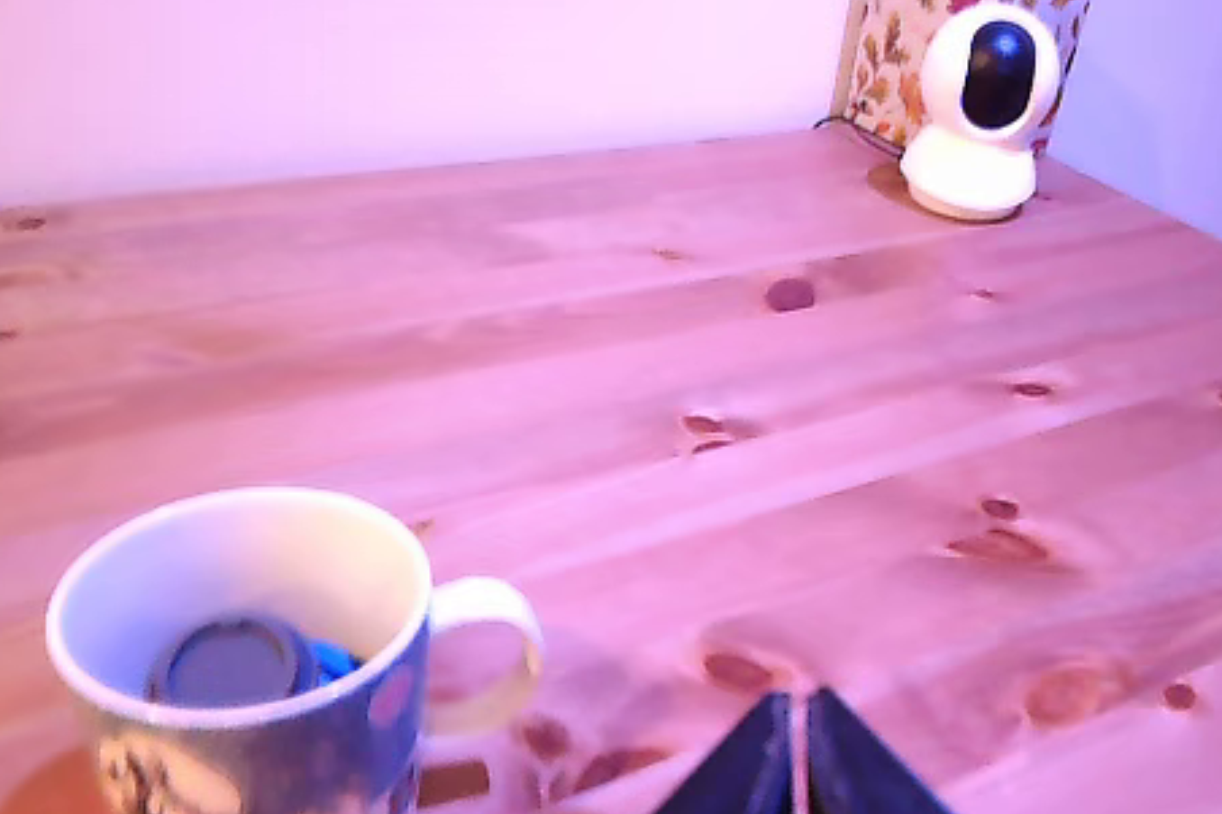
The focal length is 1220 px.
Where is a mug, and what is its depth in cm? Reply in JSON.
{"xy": [260, 812], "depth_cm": 27.4}
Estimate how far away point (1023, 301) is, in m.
0.654
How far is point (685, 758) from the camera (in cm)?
36.4
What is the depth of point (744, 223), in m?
0.700
